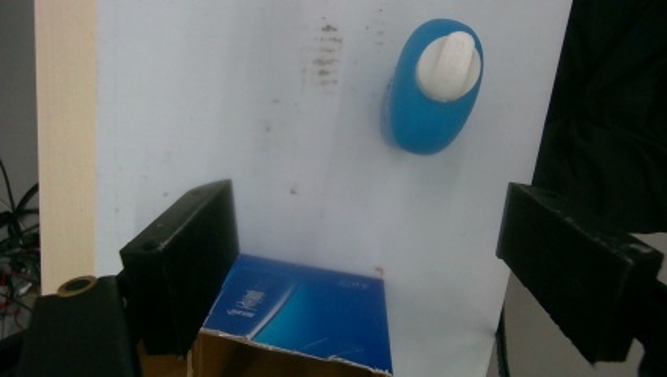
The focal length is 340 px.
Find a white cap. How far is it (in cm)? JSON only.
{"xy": [447, 65], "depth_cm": 17.3}
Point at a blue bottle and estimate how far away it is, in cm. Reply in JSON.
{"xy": [434, 90], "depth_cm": 18.3}
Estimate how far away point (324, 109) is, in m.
0.375
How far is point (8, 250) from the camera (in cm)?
118.5
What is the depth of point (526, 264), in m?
0.090
